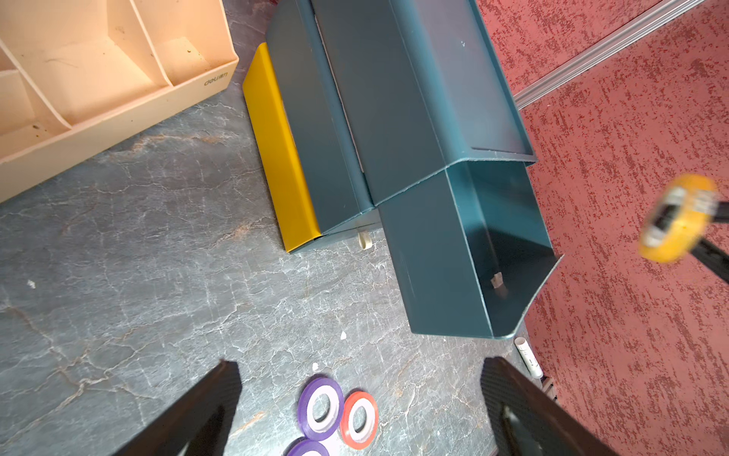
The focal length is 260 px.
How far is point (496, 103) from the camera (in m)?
0.236
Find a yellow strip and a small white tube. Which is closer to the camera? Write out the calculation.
Yellow strip: at (297, 224), depth ~ 26.3 cm
Small white tube: at (522, 345), depth ~ 60.5 cm
Depths: 26.3 < 60.5
Closer: yellow strip
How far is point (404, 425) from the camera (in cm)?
34.2
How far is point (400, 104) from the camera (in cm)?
15.9
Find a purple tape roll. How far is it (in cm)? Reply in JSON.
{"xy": [317, 429], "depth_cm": 26.4}
